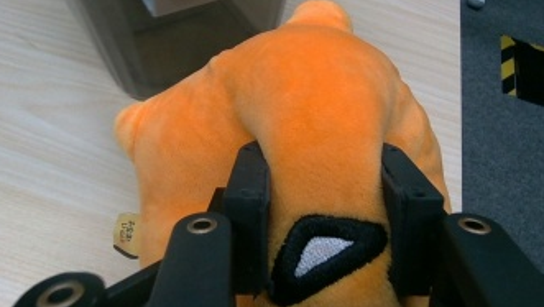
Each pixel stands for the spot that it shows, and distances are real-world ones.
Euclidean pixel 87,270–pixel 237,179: 16 cm
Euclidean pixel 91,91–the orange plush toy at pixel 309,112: 22 cm
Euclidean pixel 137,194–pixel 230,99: 14 cm
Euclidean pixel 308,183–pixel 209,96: 5 cm
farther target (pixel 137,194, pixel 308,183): Pixel 137,194
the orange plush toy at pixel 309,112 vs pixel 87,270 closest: The orange plush toy at pixel 309,112
